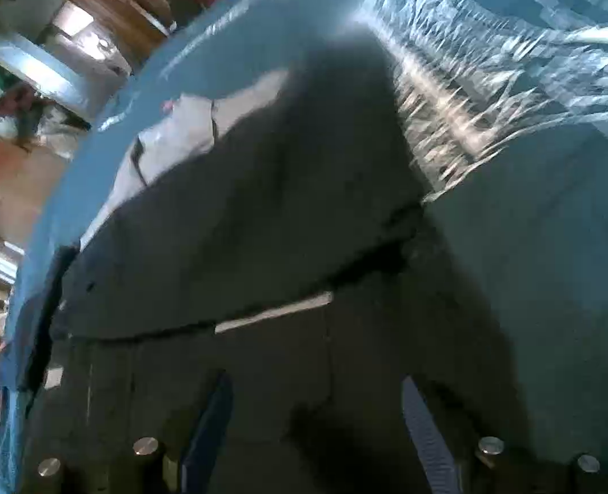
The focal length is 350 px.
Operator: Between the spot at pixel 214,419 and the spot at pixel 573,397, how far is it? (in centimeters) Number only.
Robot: 11.5
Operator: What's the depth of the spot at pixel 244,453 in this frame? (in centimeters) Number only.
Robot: 14.6
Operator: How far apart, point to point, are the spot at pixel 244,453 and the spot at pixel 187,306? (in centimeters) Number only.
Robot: 10.1
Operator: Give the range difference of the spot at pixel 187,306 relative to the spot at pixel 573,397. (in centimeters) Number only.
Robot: 13.1
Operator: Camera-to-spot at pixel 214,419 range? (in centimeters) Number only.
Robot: 9.0
